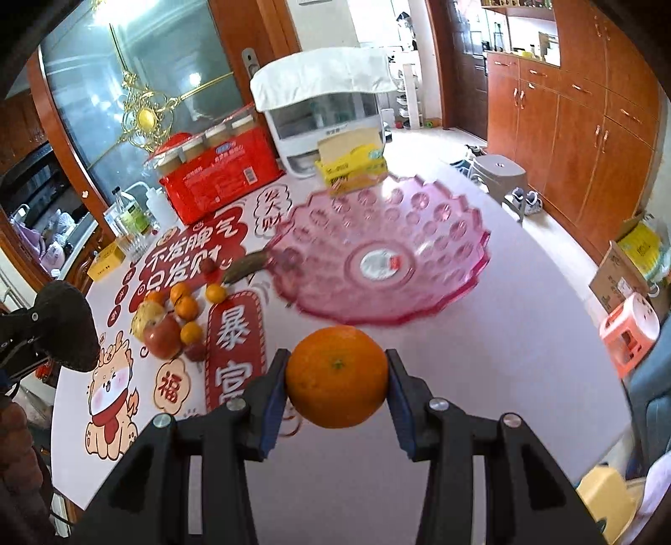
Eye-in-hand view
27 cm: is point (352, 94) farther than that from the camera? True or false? true
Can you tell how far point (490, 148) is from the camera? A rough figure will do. approximately 165 cm
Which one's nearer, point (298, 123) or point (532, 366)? point (532, 366)
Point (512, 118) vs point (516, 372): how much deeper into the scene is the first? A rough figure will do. approximately 100 cm
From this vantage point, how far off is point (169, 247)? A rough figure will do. approximately 54 cm
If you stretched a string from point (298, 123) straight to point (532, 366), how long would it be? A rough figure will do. approximately 59 cm
